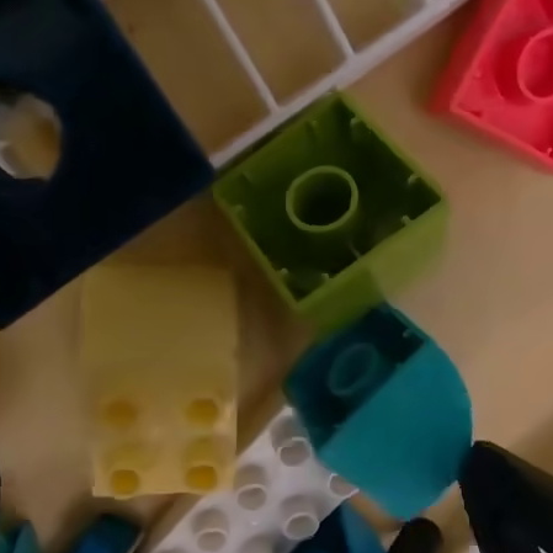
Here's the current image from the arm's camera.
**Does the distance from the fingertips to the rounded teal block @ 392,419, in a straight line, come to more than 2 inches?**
No.

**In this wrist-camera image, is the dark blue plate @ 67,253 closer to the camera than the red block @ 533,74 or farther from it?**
Closer.

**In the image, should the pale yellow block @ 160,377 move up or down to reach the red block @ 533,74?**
Up.

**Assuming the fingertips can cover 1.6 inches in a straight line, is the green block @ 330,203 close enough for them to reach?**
No.

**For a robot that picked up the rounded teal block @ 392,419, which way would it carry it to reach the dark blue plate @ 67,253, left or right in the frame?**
Left.

